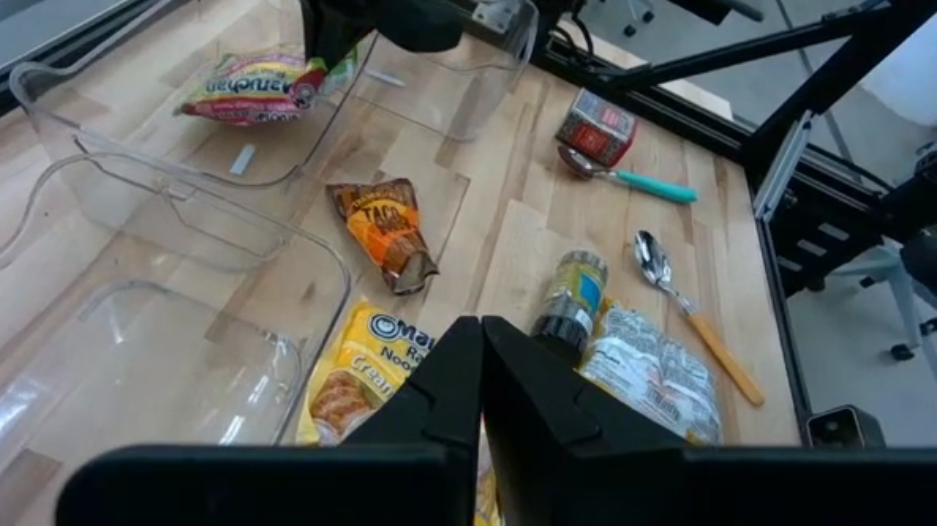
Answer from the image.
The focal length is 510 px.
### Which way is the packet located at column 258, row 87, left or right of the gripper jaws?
left

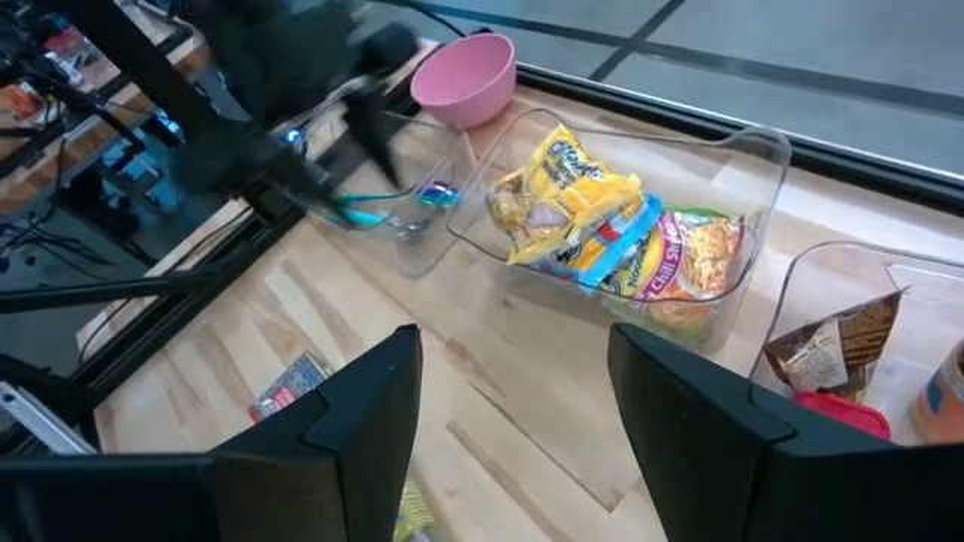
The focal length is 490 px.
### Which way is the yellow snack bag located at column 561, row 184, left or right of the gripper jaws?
right

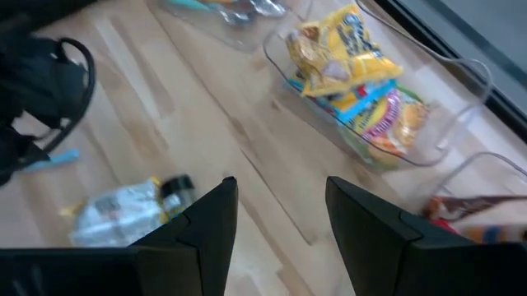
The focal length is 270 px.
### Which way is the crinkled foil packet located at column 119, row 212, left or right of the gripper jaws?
left

